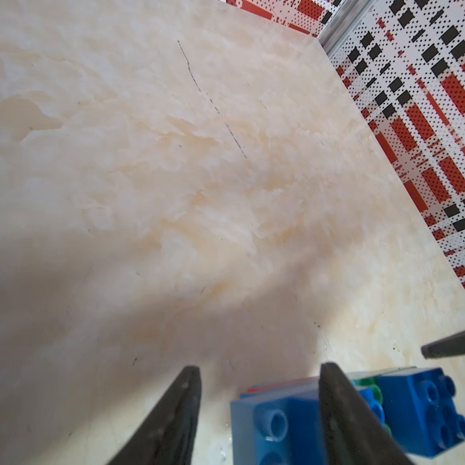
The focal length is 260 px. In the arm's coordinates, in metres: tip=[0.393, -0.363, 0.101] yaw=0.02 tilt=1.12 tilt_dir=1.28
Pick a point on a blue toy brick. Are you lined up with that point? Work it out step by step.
Blue toy brick: pixel (426, 423)
Where the gripper would land, going straight down: (179, 388)
Gap right in the picture ≈ 0.089 m
Gap up in the picture ≈ -0.015 m
Picture right, in the arm's axes = (cos(yaw), sin(yaw)) = (cos(0.02), sin(0.02)) = (1.000, 0.020)
Picture up, in the arm's axes = (-sin(yaw), cos(yaw)) = (-0.020, 1.000)
Move = gap right × picture right + gap up × picture up = 0.089 × (1.000, 0.020) + (-0.015) × (-0.020, 1.000) = (0.089, -0.013) m
New position = tip + move = (0.393, -0.363) + (0.089, -0.013) = (0.482, -0.376) m
Length of the move = √(0.089² + (-0.013)²) = 0.090 m
Lined up (within 0.02 m)? 0.090 ≥ 0.02, so no
